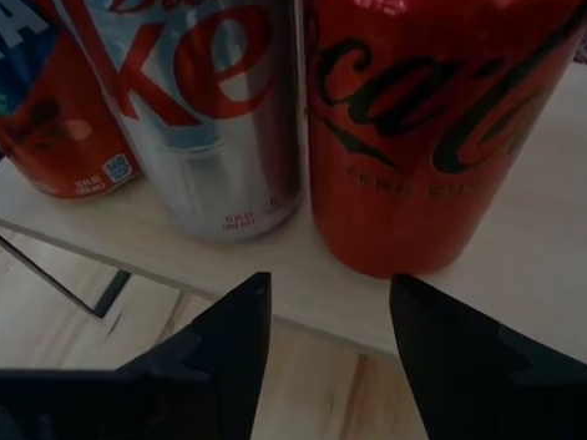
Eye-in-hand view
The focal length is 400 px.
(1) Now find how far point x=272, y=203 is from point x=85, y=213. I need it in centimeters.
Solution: 9.3 cm
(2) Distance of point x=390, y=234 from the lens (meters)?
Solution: 0.130 m
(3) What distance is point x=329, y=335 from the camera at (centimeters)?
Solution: 15.7 cm
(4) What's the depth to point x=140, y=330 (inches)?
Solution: 12.1 in
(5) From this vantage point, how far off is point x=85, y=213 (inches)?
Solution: 7.4 in
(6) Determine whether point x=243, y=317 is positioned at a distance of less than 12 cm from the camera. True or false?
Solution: true
